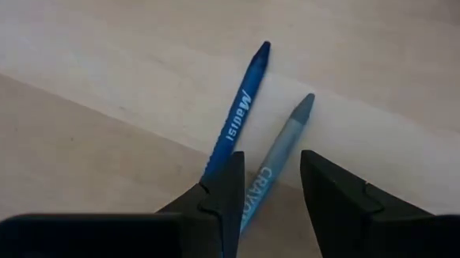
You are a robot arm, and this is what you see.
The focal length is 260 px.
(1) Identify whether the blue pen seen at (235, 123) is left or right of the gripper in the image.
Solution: left
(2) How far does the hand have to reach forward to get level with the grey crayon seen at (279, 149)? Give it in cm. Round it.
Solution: 1
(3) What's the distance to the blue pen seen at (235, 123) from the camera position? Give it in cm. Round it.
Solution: 12
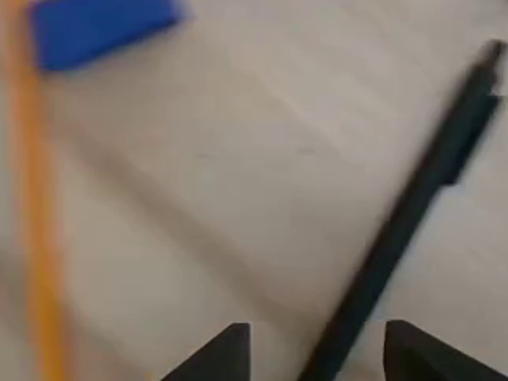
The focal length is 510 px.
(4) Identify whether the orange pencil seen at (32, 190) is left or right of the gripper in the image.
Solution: left
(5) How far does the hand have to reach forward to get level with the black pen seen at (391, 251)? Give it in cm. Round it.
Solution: 5
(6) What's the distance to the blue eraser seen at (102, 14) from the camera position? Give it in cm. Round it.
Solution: 16
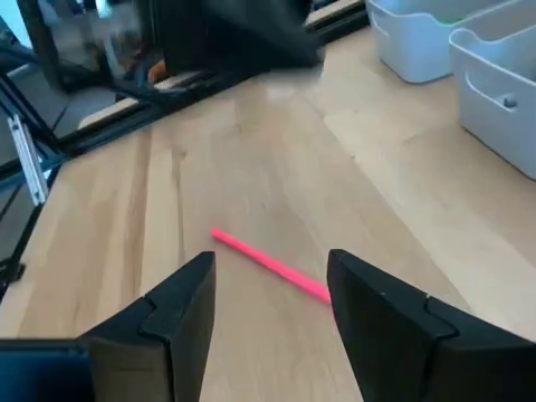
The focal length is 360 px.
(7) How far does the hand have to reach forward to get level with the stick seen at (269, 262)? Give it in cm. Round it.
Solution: 17
